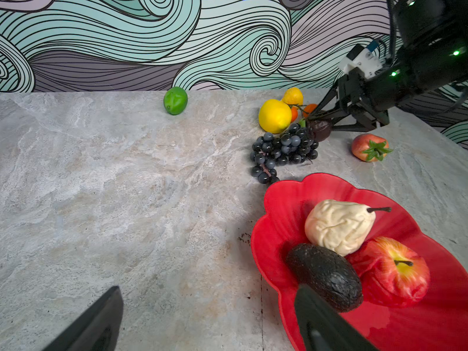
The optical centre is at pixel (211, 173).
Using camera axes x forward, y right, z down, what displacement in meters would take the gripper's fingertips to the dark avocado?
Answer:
(0.125, 0.125, 0.044)
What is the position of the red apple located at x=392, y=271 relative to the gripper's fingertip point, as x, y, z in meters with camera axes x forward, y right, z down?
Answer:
(0.114, 0.196, 0.041)
